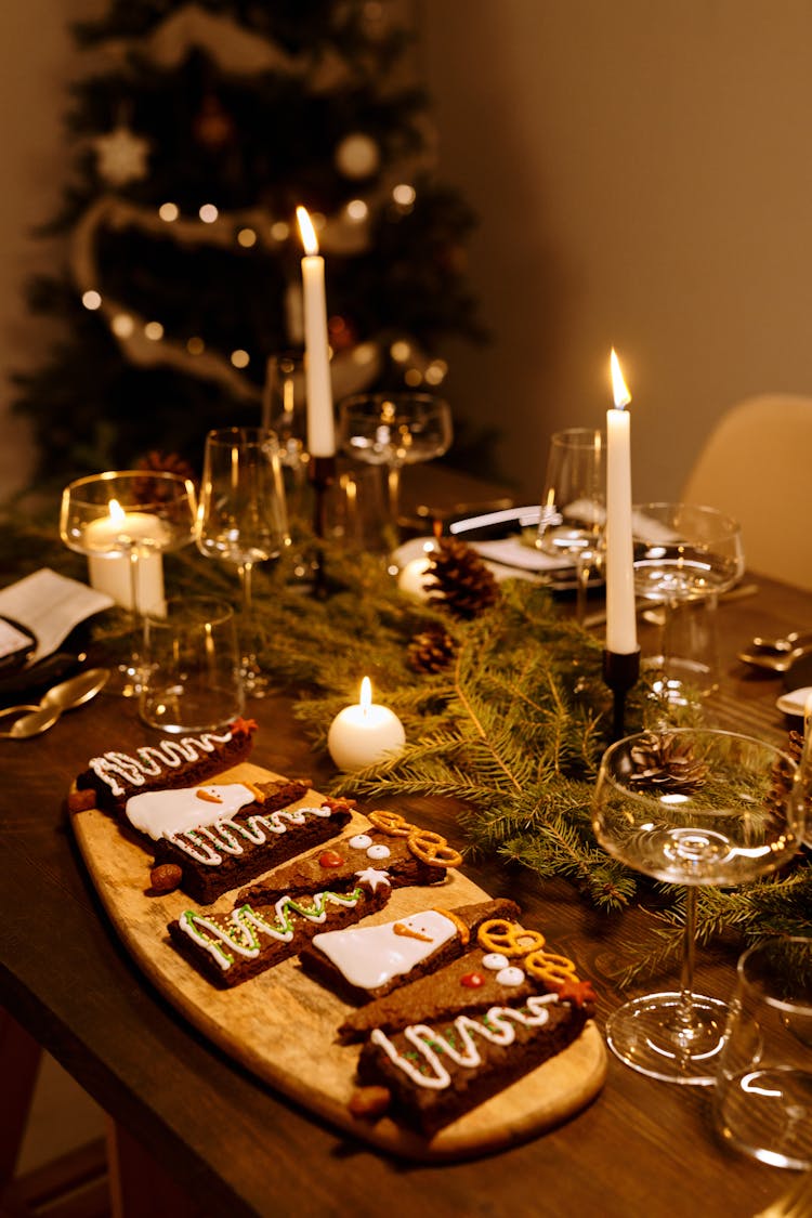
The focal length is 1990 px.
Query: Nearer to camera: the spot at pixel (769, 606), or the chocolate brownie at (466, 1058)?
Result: The chocolate brownie at (466, 1058)
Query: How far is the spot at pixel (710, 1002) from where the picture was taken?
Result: 113 cm
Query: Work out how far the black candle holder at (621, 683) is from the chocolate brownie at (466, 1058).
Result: 34 cm
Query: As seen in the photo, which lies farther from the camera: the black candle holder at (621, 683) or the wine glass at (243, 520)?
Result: The wine glass
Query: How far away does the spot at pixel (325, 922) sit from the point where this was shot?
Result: 116 cm
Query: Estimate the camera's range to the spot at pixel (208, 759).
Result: 134 cm
